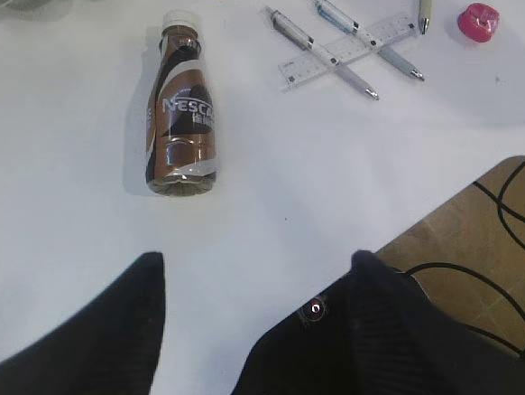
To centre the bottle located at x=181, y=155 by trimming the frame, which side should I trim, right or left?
right
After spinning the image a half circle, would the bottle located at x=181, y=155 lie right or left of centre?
right
